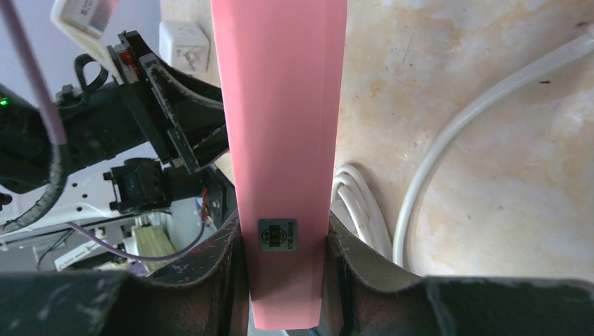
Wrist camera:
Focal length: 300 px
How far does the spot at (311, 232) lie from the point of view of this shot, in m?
Estimated at 0.101 meters.
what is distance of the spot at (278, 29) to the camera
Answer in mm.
I'd estimate 66 millimeters.
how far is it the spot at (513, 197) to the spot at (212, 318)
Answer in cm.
approx 16.4 centimeters
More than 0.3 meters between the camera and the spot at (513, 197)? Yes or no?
No.
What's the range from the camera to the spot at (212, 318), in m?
It's 0.063 meters away.
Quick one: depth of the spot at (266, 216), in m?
I'd estimate 0.095 meters.
